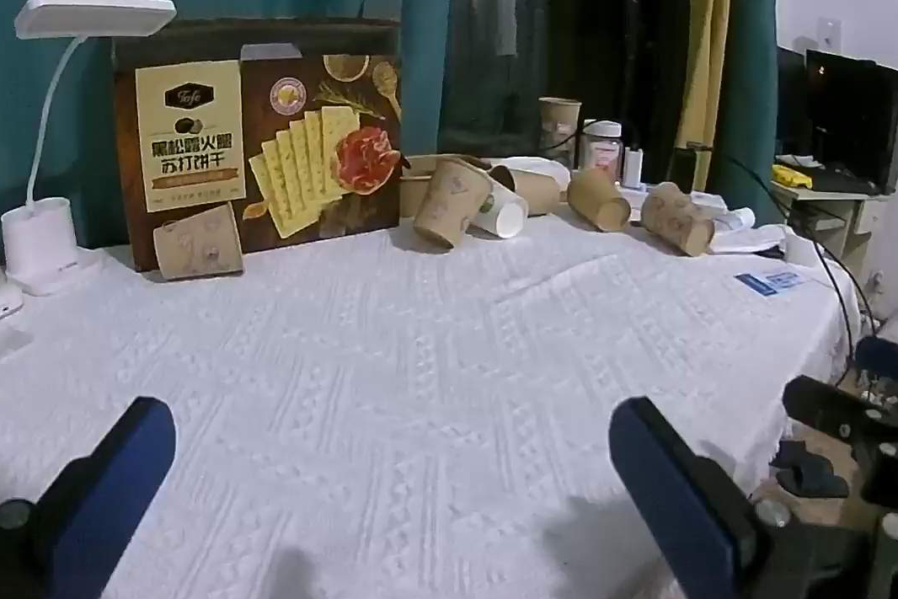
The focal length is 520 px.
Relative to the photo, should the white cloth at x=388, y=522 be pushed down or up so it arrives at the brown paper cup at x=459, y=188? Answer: Up.
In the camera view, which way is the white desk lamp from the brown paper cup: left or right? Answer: Left.
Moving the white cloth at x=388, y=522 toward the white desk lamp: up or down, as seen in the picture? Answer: Up.
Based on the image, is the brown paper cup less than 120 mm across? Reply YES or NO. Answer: YES.
